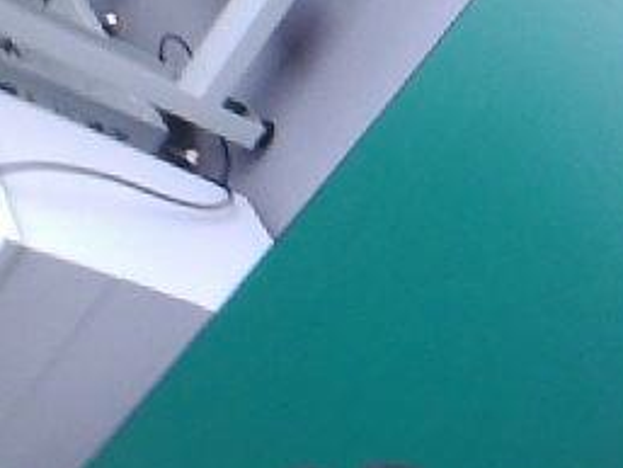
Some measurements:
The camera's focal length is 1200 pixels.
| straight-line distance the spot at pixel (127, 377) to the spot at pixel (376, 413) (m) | 1.02 |
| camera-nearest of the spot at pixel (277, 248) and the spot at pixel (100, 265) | spot at pixel (277, 248) |
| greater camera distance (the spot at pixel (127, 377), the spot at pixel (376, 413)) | spot at pixel (127, 377) |
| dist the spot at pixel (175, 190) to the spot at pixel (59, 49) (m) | 0.35 |
